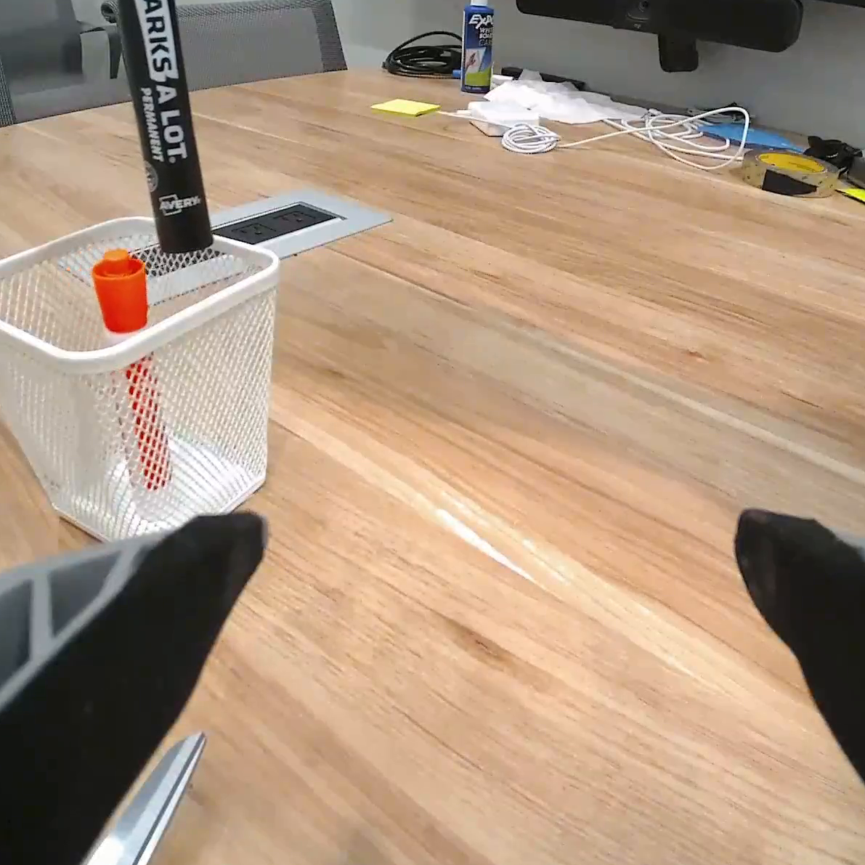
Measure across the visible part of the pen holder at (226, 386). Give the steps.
Physical size ≈ 11.2 cm
Edge pixels: (2, 423), (273, 329)
Size in pixels = √((273 − 2)² + (423 − 329)²) = 287 px
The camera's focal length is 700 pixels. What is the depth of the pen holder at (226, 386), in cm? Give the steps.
Depth = focal length × physical size ÷ size in pixels = 700 × 11.2 ÷ 287 = 27.3 cm
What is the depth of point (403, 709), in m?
0.230
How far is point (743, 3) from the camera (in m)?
0.952
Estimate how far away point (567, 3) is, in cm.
110.3
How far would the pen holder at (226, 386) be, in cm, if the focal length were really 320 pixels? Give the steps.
Depth = focal length × physical size ÷ size in pixels = 320 × 11.2 ÷ 287 = 12.5 cm
